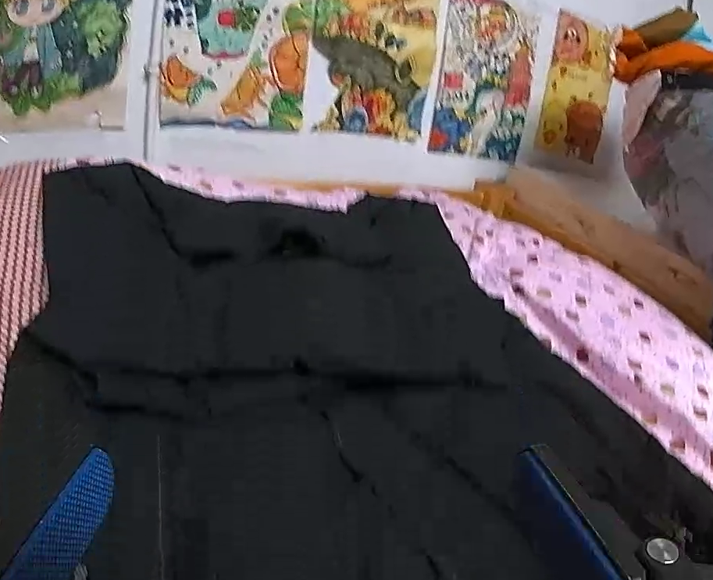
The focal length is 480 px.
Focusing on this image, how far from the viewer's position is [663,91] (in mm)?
592

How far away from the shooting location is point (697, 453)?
354 mm

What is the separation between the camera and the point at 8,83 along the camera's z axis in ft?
1.92

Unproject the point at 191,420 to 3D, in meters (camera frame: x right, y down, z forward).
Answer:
(-0.107, 0.085, 0.298)

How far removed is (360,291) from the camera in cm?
44.0

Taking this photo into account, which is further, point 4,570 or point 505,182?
point 505,182

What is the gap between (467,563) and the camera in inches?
8.38

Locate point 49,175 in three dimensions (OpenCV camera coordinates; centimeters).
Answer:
(-32.3, -12.7, 43.3)

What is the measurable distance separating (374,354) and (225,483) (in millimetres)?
172

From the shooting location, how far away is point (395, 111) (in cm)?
90.3

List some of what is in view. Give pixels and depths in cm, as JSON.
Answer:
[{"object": "black garment", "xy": [290, 393], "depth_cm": 34.3}, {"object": "single bed", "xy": [594, 315], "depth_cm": 54.3}]

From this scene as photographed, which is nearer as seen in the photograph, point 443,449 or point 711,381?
point 443,449

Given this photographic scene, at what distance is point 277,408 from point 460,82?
32.58 inches

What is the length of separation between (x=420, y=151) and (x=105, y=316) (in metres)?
0.77

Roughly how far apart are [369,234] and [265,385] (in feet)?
0.95

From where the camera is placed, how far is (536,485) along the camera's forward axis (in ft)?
0.33

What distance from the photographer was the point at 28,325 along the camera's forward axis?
12.03 inches

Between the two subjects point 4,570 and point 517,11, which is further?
point 517,11
